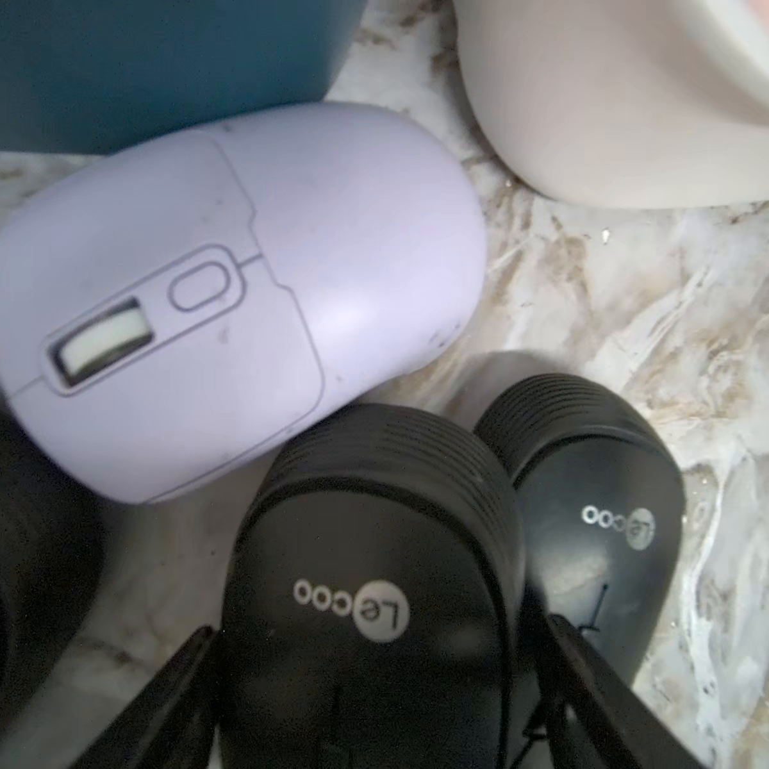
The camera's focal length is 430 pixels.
How far should the end effector advance along its axis to be level with the lavender oval mouse at x=253, y=265? [cm]

Still 1.0 centimeters.

How far should the end effector advance along its axis to be level with the teal bin at x=40, y=75? [cm]

Still 2.0 centimeters.

Looking at this wrist-camera photo, should the end effector go up or down to be pointed right at the lavender oval mouse at x=253, y=265?

Go up.

Sideways distance, fingertips to the lavender oval mouse at x=253, y=265? [cm]

Looks like 2.0 centimeters left.

Left/right offset of the teal bin at x=40, y=75 with respect to the end effector? [cm]

5.3 centimeters left or so.

